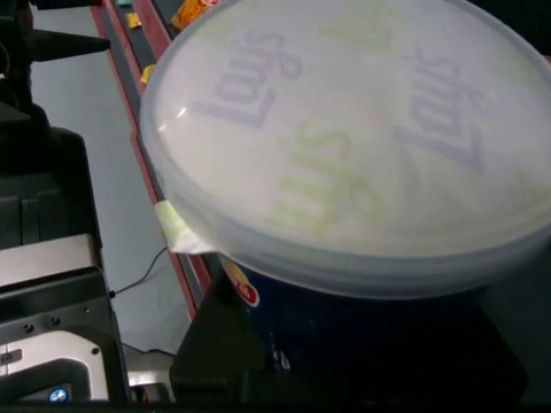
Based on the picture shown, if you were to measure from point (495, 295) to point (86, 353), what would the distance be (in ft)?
1.376

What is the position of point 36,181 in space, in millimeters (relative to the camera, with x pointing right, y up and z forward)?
(-321, 33, 523)

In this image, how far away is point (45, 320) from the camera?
17.36 inches

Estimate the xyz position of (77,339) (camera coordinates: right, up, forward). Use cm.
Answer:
(-21.5, -14.4, 42.1)

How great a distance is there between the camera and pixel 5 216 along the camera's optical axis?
0.487 meters

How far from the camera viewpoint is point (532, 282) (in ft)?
1.175

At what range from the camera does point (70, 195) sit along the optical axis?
52.0 cm

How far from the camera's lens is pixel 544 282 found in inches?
14.16

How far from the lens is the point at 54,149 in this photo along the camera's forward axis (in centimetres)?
52.8

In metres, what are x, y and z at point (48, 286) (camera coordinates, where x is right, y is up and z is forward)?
(-0.260, -0.092, 0.446)

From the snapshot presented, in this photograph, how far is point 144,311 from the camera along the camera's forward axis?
1.150 meters

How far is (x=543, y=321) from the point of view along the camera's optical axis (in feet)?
1.092

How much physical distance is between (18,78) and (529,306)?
0.571 m

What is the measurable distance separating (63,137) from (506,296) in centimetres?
60.5

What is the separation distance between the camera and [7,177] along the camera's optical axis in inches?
20.45

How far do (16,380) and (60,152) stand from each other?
29.8 cm
